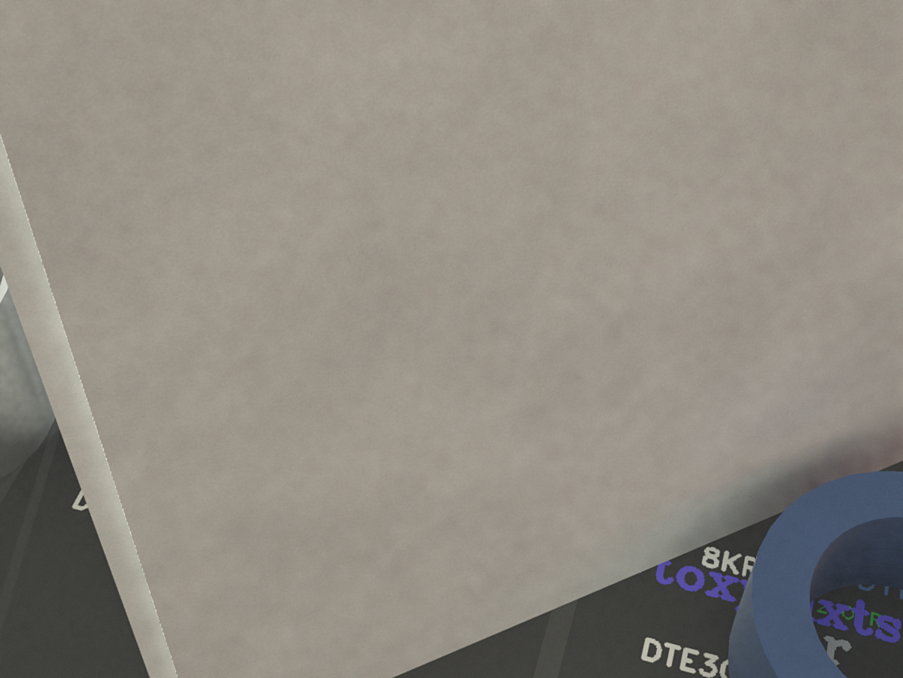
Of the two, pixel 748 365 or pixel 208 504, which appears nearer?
pixel 208 504

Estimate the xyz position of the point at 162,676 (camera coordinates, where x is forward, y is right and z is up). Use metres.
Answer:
(0.429, -0.090, -0.106)

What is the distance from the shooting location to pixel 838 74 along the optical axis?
35.0 cm

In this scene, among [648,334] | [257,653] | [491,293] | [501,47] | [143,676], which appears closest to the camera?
[501,47]

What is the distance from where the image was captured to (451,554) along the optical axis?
1.461 ft

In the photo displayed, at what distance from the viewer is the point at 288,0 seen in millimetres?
258

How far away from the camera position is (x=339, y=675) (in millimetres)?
474

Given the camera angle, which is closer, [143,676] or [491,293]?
[491,293]

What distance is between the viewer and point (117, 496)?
352mm

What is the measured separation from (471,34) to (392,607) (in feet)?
0.753

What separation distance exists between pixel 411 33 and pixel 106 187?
68 mm

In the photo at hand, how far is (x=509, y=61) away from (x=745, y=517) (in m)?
0.284

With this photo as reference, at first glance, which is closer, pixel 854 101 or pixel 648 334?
pixel 854 101

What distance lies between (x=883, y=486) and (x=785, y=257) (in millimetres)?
130

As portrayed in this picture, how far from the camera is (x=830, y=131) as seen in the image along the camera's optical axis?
0.366m

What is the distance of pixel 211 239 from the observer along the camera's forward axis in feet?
0.966

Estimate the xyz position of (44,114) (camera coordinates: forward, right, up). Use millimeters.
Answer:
(253, -75, 41)

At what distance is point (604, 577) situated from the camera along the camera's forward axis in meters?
0.511

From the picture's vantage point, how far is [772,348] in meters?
0.439

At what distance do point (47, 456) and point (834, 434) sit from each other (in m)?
0.309

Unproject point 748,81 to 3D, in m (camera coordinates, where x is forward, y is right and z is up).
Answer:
(0.336, 0.073, 0.063)

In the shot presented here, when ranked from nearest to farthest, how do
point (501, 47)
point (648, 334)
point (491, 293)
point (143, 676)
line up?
1. point (501, 47)
2. point (491, 293)
3. point (648, 334)
4. point (143, 676)

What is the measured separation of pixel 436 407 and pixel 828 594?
0.215 meters
